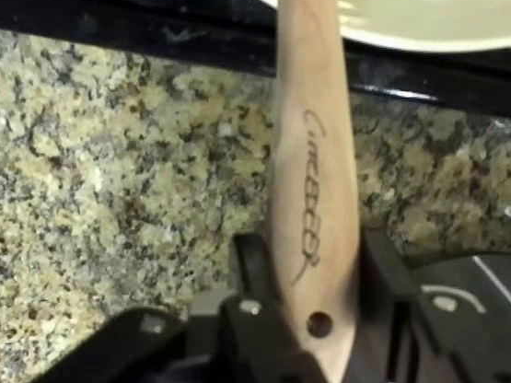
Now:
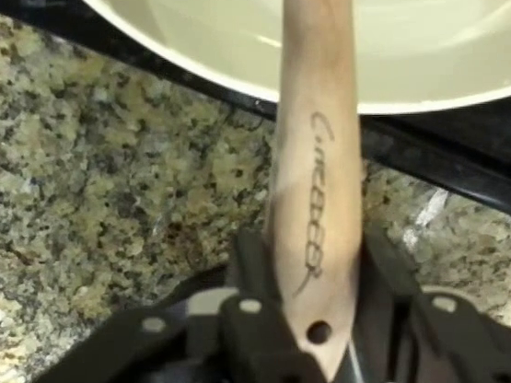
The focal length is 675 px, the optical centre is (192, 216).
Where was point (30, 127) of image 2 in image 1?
[165, 175]
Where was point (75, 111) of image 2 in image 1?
[203, 151]
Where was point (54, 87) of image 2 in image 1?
[182, 132]
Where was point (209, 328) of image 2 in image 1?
on the gripper
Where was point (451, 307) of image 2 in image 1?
on the gripper
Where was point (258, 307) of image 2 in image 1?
on the gripper
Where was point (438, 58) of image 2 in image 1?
out of view
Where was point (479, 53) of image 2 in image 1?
out of view
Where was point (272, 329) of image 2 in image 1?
on the gripper
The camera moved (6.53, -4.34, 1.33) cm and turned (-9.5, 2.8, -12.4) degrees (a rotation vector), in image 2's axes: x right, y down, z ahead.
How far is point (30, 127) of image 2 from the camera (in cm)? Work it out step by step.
In image 1: (165, 175)
Lens distortion: small
Without the rotation = (165, 175) rotated by (9.5, -2.8, 12.4) degrees = (153, 52)
Parallax in x = 153 − 30 = 123 px
Pixels from centre = 153 − 192 = -39 px
Depth = (focal length × move right − pixels from centre × move ahead) ÷ parallax = (675 × 6.53 − (-39) × 1.33) ÷ 123 = (4407.75 − (-51.87)) ÷ 123 = 4459.62 ÷ 123 = 36.3 cm
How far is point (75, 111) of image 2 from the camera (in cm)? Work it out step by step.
In image 1: (203, 151)
Lens distortion: small
Without the rotation = (203, 151) rotated by (9.5, -2.8, 12.4) degrees = (196, 36)
Parallax in x = 196 − 75 = 121 px
Pixels from centre = 196 − 192 = 4 px
Depth = (focal length × move right − pixels from centre × move ahead) ÷ parallax = (675 × 6.53 − 4 × 1.33) ÷ 121 = (4407.75 − 5.32) ÷ 121 = 4402.43 ÷ 121 = 36.4 cm
